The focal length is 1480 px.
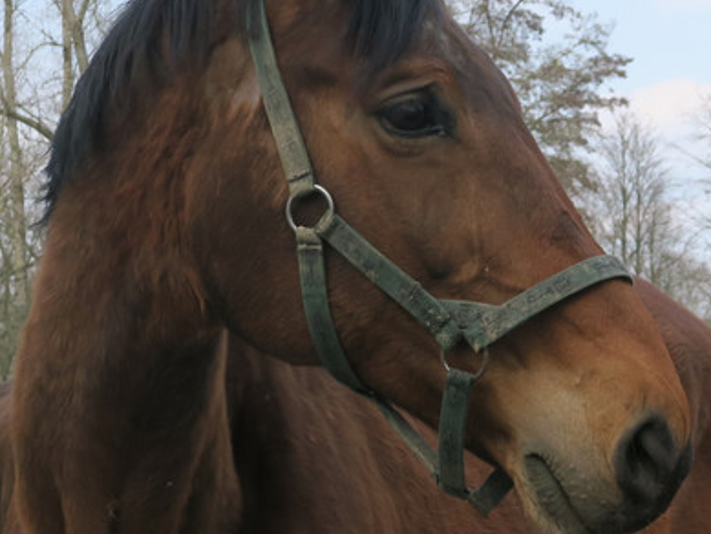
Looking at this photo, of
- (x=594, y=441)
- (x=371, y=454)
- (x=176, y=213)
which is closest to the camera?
(x=594, y=441)

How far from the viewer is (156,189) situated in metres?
2.30

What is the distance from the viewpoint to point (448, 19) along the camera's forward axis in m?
2.17

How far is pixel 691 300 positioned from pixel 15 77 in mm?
37758

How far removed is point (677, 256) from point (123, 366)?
2366 inches

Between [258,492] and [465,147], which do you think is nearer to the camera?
[465,147]

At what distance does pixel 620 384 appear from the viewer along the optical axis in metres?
1.85

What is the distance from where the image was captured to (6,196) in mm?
30455

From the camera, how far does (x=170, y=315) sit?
89.4 inches

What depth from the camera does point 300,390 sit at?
2.68m

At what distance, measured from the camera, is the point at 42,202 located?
2638 mm

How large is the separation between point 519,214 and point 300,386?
2.64 feet

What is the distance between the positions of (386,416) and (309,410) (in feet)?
1.79

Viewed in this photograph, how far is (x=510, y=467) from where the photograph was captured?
1951 mm

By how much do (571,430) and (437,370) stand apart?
235 millimetres

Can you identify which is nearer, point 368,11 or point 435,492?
point 368,11

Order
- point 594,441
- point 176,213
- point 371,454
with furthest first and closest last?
point 371,454, point 176,213, point 594,441

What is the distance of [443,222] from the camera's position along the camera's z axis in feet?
6.66

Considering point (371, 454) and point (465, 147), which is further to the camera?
point (371, 454)

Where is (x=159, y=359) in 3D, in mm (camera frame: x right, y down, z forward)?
(-295, 143, 2293)

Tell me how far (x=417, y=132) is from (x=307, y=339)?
33 centimetres

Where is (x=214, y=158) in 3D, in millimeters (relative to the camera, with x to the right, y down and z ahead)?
(-202, -156, 2217)

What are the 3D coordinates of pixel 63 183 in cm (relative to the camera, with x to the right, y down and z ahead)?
(-47, -13, 248)
